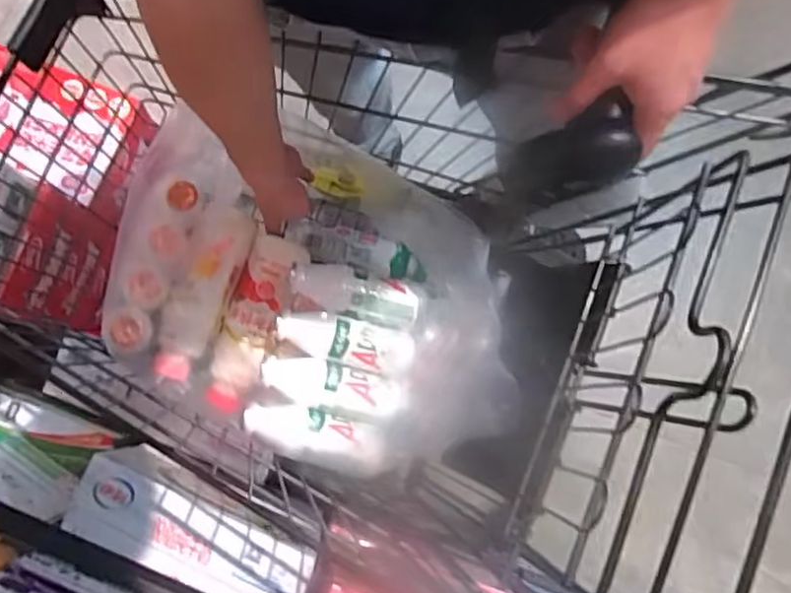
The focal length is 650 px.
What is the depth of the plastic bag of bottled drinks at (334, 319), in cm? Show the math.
Edges: (124, 199), (511, 402)
Actual size ≈ 48.1 cm
Size in the image = √((511 − 124)² + (402 − 199)²) = 437 px
Distance from the camera = focal length × actual size ÷ size in the image = 650 × 48.1 ÷ 437 = 71.5 cm
